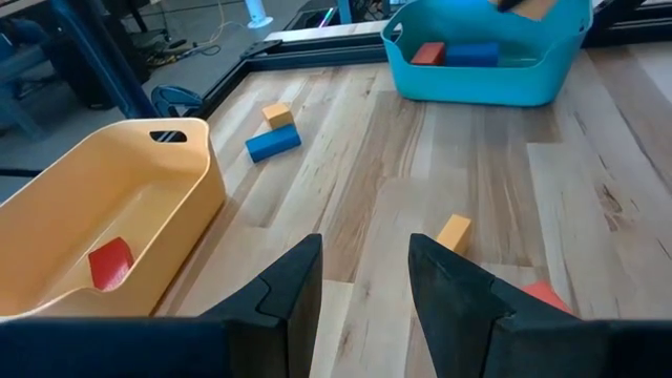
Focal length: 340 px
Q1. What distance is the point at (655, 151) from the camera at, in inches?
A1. Somewhere near 11.3 in.

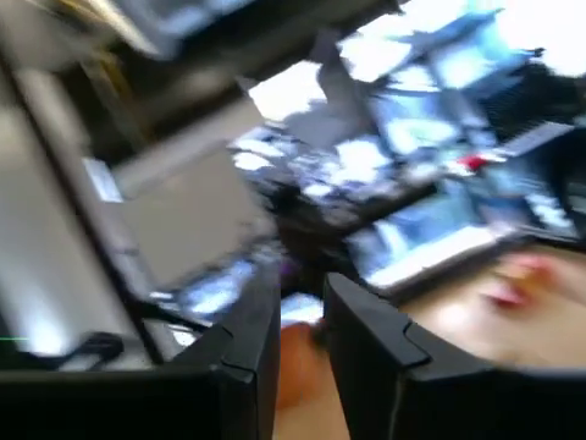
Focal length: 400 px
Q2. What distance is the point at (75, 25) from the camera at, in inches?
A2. Somewhere near 103.5 in.

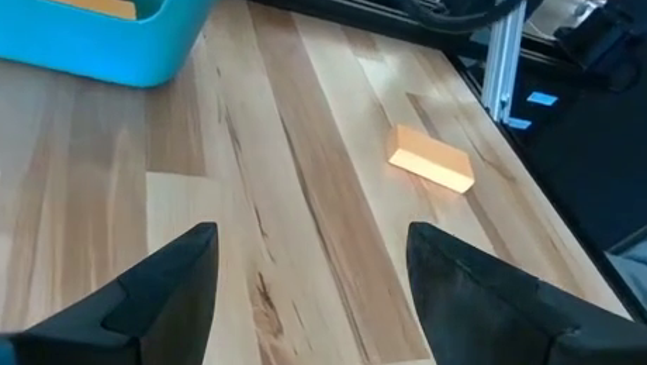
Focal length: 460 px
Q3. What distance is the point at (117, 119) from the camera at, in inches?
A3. Somewhere near 9.1 in.

